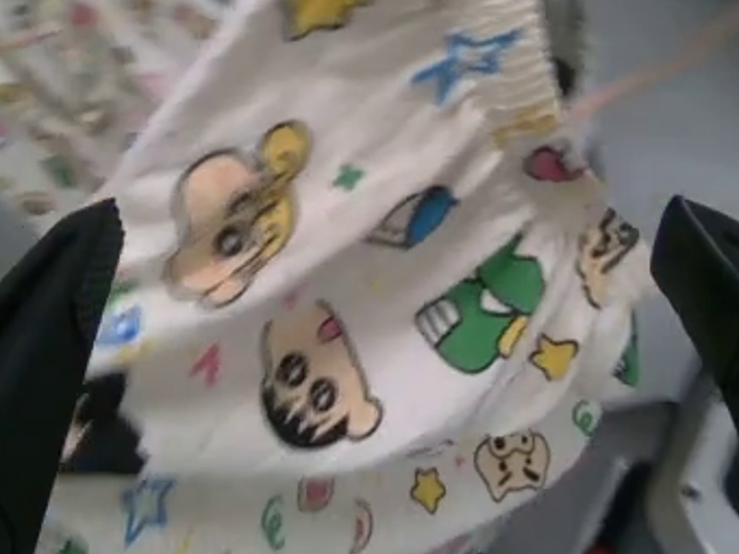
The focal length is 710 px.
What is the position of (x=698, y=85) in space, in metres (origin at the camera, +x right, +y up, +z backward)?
(0.696, 0.406, -1.500)

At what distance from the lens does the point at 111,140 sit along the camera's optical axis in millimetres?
720

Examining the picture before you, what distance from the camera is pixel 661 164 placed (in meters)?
1.416

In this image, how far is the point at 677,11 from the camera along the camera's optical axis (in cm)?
162.9

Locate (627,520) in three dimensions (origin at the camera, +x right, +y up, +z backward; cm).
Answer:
(29.7, -28.1, -84.1)

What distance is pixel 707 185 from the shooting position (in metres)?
1.365

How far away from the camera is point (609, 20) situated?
166.1 cm

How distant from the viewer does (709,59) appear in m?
1.530

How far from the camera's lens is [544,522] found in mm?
880

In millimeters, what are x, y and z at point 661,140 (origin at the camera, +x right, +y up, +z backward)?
(594, 280, -1445)

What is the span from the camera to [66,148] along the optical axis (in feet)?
2.464

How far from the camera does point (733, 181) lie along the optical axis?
1.357 metres

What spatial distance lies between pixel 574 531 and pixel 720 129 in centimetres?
95.0
